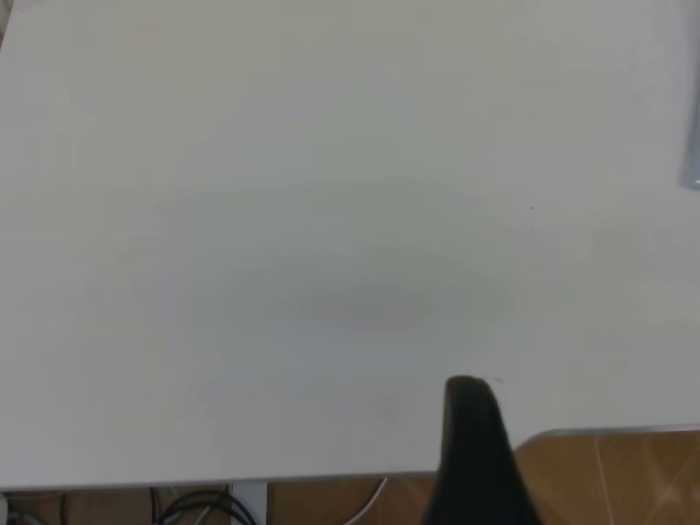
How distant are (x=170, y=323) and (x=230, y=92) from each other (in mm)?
199

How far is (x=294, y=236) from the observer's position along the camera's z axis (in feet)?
1.654

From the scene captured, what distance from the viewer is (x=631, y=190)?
1.720ft

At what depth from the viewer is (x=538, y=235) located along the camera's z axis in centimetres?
50.8

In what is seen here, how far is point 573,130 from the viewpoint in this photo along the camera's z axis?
54.4 cm

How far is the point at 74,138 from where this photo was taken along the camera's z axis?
1.749 ft

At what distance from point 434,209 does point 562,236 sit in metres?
0.098

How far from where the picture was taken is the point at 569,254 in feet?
1.651

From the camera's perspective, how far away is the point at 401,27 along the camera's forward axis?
584 mm

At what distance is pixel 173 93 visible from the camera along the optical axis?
1.800 feet

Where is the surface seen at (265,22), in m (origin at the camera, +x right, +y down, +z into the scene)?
(-0.079, -0.214, 0.580)

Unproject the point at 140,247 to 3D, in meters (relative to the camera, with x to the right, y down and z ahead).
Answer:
(-0.161, -0.017, 0.499)

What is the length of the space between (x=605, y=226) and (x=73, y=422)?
1.333 feet

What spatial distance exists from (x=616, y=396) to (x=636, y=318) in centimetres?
6.1

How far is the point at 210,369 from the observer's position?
1.530 ft

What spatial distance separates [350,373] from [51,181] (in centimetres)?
27.4

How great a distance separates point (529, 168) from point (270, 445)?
288mm

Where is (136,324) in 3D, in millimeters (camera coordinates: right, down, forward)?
(-157, 38, 478)
